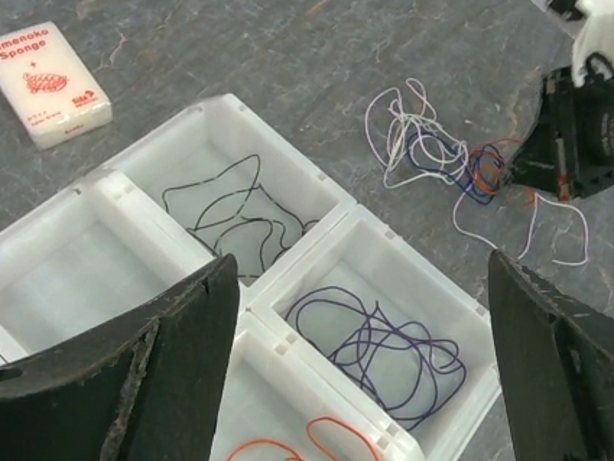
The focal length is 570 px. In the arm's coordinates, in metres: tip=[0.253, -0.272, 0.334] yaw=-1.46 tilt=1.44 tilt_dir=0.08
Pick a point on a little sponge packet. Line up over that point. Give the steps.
Little sponge packet: pixel (44, 87)
Going straight down, the gripper lands at: (271, 451)
Error right in the picture: about -0.220 m
Error up in the picture: about 0.277 m
Picture right, in the arm's axes = (cos(yaw), sin(yaw)) = (cos(-1.46), sin(-1.46)) = (0.111, -0.994)
Picture up, in the arm's axes = (-sin(yaw), cos(yaw)) = (0.994, 0.111)
Move = error right * picture right + error up * picture up = -0.220 * (0.111, -0.994) + 0.277 * (0.994, 0.111) = (0.251, 0.249) m
Target = tip + move = (0.253, -0.272) + (0.251, 0.249) = (0.504, -0.023) m
Length of the move = sqrt(0.251^2 + 0.249^2) = 0.354 m
Already lined up (within 0.02 m)? 0.354 >= 0.02, so no
